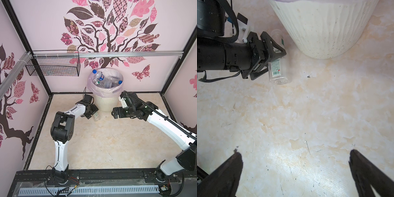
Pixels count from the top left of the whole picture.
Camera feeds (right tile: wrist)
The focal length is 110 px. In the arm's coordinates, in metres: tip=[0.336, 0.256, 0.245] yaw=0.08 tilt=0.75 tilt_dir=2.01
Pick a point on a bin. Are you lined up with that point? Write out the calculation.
Bin: at (321, 25)
Where the gripper would land if lowered straight down: (319, 131)
Error right in the picture ≈ 0.028 m
Error up in the picture ≈ 0.180 m
Picture right, in the arm's axes = (cos(yaw), sin(yaw)) = (cos(0.08), sin(0.08)) = (0.997, 0.080)
Picture up, in the arm's axes = (-sin(yaw), cos(yaw)) = (-0.080, 0.997)
Move = error right × picture right + error up × picture up = 0.028 × (0.997, 0.080) + 0.180 × (-0.080, 0.997) = (0.014, 0.182) m
New position = tip + move = (0.336, 0.256) + (0.014, 0.182) = (0.350, 0.438) m
Distance to move = √(0.014² + 0.182²) = 0.183 m
Lined up (within 0.02 m)? 0.183 ≥ 0.02, so no
